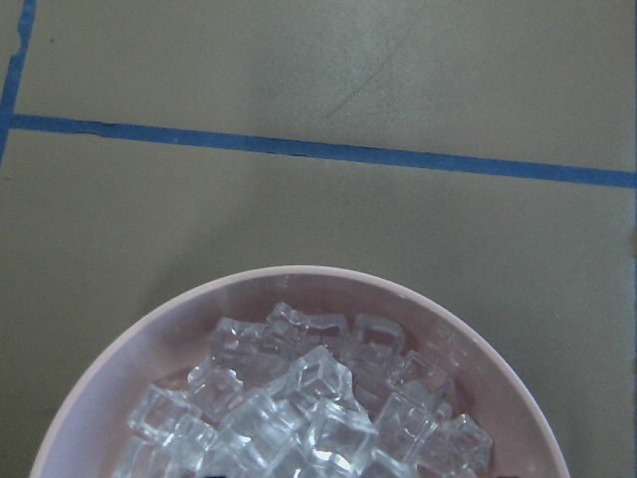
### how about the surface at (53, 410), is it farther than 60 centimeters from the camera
no

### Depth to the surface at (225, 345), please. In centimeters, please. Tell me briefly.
The distance from the camera to the surface at (225, 345) is 22.3 centimeters.

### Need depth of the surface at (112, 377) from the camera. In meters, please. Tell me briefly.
The surface at (112, 377) is at a depth of 0.186 meters.

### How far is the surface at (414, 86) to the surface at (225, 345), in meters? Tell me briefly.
The distance of the surface at (414, 86) from the surface at (225, 345) is about 0.195 meters.

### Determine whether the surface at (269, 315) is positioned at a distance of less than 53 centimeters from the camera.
yes

